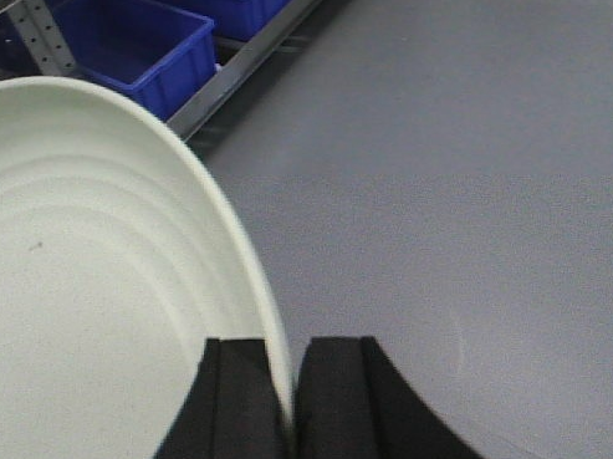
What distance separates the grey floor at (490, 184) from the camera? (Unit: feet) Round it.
5
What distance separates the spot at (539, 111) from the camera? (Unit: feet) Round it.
5
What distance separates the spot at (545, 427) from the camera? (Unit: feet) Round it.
4
